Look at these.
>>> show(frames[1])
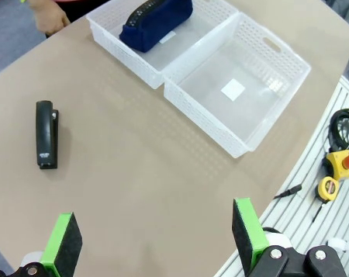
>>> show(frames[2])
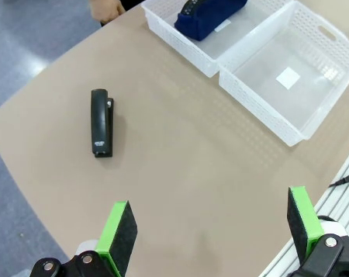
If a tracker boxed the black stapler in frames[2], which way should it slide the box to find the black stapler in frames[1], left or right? left
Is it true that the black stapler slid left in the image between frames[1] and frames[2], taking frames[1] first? no
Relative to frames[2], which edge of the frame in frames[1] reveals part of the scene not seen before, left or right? right
